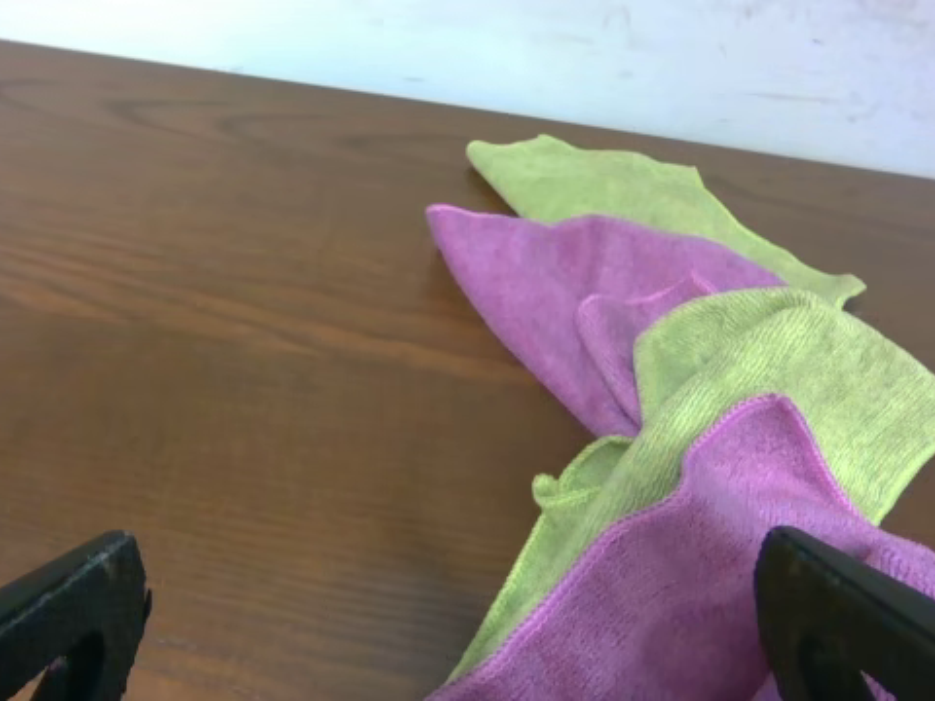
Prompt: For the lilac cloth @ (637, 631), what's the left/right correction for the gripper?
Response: Right 0.062 m

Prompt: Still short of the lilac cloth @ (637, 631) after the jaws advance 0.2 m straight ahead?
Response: No

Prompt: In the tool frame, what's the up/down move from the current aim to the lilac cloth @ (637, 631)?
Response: Down 0.093 m

